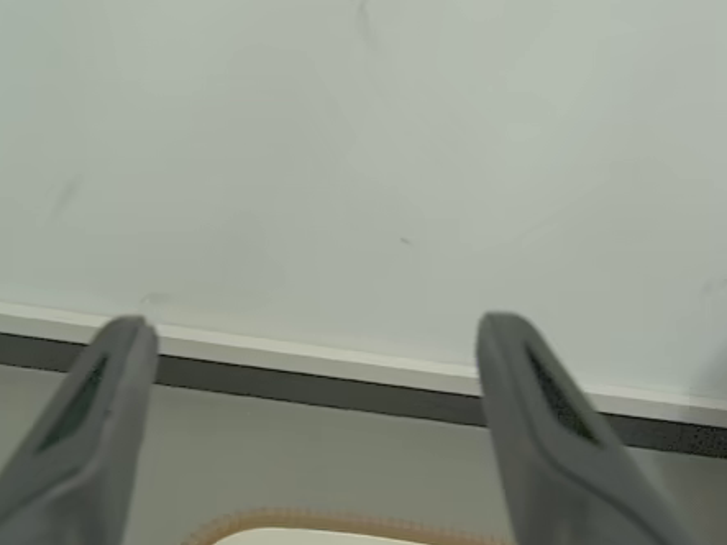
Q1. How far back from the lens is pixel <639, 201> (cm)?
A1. 67.2 cm

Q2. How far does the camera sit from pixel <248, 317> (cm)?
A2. 71.5 cm

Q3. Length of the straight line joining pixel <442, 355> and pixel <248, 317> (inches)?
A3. 7.3 in

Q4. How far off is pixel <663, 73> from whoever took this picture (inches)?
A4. 23.9 in

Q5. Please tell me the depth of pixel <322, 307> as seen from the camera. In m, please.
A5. 0.717 m

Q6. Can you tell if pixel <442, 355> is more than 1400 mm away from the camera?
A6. nope

